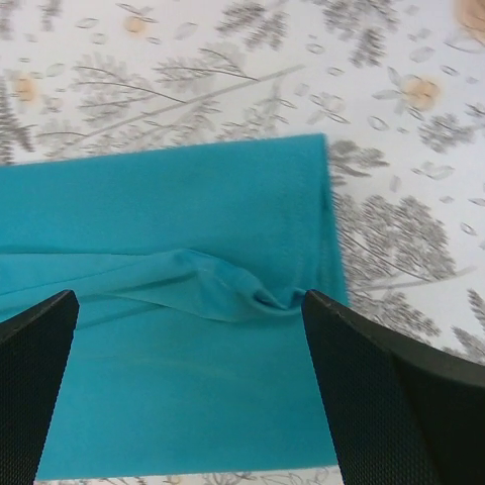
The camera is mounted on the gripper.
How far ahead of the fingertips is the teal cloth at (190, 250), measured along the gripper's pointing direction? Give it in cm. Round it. About 6 cm, forward only.
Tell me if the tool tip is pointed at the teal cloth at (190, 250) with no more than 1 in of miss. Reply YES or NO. NO
